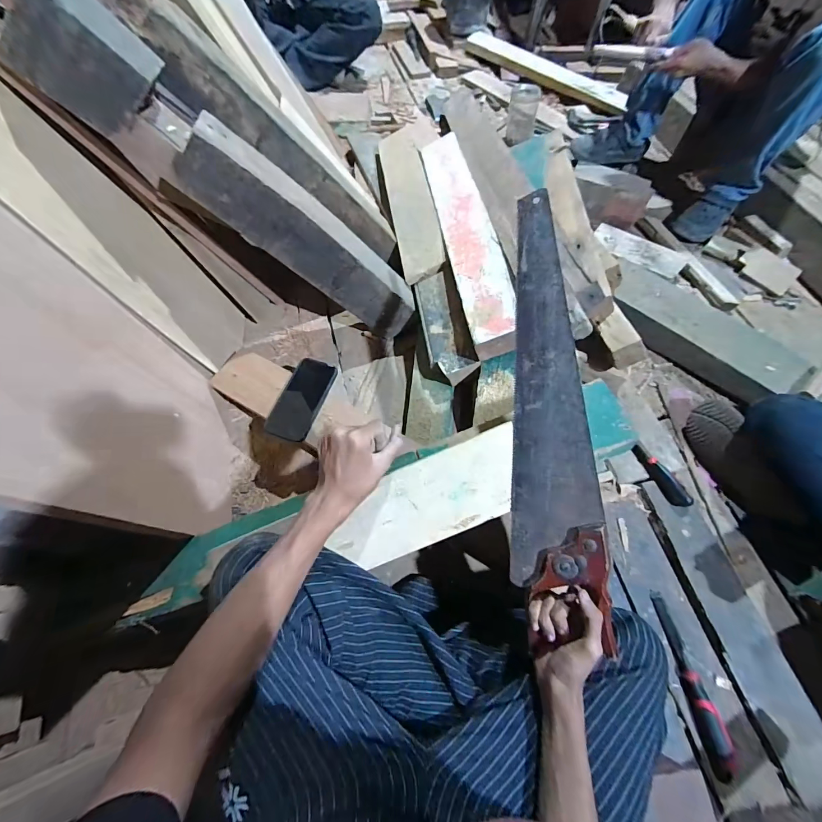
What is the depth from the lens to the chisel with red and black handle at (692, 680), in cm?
61.7
